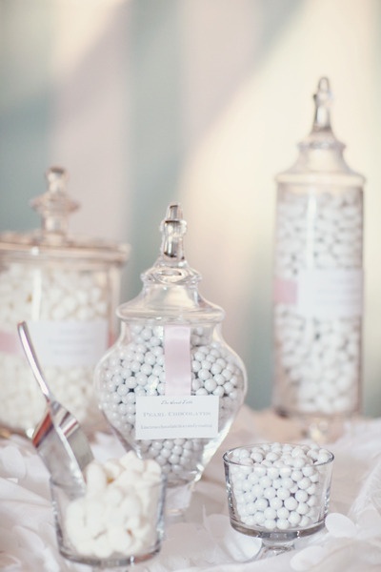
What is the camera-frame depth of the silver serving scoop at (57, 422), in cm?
120.4
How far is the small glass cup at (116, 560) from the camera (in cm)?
113.1
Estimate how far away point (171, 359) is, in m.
1.328
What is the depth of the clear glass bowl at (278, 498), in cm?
123.3
